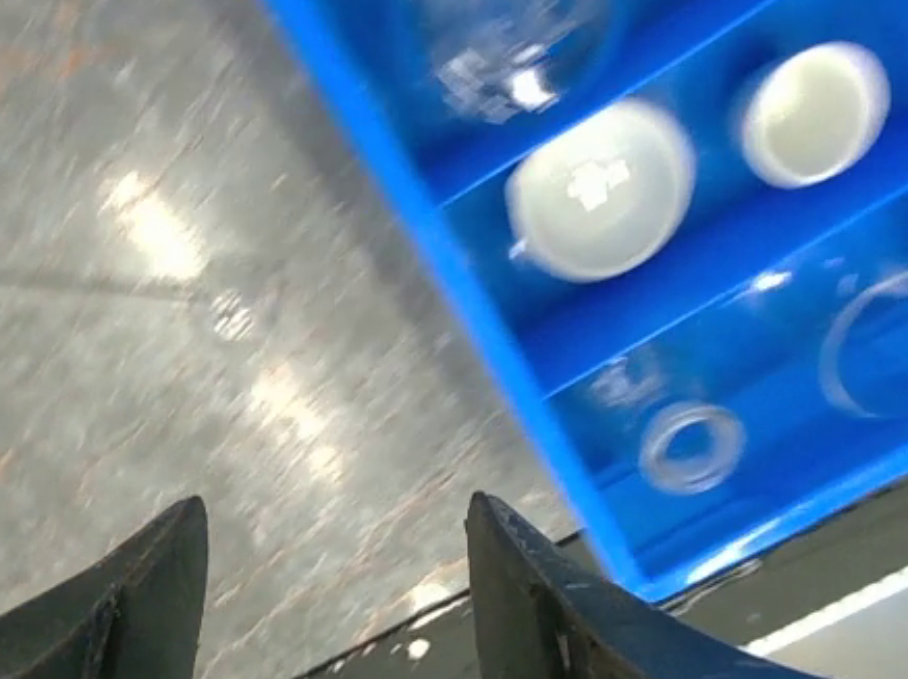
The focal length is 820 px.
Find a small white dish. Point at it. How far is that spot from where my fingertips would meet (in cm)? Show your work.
Where the fingertips would meet: at (337, 514), depth ≈ 14.9 cm
Small white dish: at (813, 109), depth ≈ 28.3 cm
Ahead = object depth − fingertip depth = 28.3 − 14.9 = 13.4 cm
Right of the fingertips ≈ 16.5 cm
Down from the fingertips ≈ -12.5 cm
Total distance = √(ahead² + right² + down²) = √(13.4² + 16.5² + (-12.5)²) = 24.7 cm
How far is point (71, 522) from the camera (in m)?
0.382
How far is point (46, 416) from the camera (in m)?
0.358
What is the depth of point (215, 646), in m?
0.418
